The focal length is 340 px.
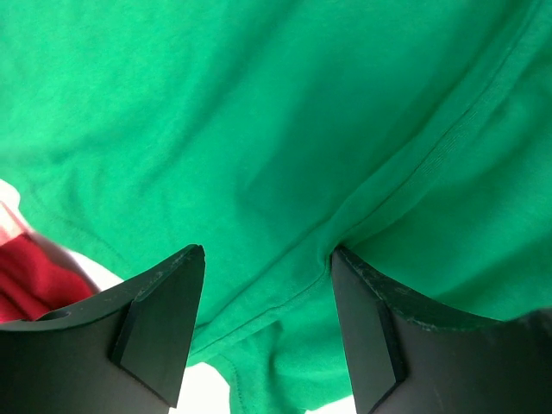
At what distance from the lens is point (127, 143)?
0.18 m

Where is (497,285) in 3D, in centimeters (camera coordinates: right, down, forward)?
(8.8, 3.0, 13.5)

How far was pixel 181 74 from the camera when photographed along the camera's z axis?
14.5cm

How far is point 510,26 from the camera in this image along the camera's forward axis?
3.77 inches

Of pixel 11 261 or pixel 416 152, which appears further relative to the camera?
pixel 11 261

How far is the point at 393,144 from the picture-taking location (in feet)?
0.42

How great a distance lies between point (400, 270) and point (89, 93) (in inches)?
6.92

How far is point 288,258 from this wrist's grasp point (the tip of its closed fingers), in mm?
29

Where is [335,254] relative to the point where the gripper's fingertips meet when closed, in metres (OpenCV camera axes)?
(0.031, 0.003, 0.003)

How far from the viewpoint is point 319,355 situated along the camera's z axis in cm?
19.5

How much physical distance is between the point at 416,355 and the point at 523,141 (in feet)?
0.27

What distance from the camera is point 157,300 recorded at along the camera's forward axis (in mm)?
112

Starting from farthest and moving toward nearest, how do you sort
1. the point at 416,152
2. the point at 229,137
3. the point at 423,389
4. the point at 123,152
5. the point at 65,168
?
the point at 65,168 → the point at 123,152 → the point at 229,137 → the point at 416,152 → the point at 423,389

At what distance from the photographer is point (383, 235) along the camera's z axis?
0.15 m

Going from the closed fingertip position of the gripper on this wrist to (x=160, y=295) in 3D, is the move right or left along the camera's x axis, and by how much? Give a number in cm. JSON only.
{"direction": "left", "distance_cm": 3.5}

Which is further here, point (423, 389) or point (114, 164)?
point (114, 164)

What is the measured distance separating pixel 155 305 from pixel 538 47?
0.14 meters

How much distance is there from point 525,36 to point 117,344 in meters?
0.14

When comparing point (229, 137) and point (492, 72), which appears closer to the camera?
point (492, 72)

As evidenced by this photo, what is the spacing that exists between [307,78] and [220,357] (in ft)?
0.65

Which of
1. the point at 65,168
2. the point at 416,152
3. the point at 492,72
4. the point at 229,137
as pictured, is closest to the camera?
the point at 492,72

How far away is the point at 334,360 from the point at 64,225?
19.8cm

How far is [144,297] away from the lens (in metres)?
0.10

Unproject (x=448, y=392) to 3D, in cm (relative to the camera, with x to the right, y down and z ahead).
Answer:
(3.2, 3.4, 6.3)

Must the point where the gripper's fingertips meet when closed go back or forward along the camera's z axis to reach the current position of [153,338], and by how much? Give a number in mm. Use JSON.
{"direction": "back", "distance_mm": 40}

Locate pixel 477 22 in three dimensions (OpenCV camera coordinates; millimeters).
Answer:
(58, -56, 98)

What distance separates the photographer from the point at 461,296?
14.2 cm
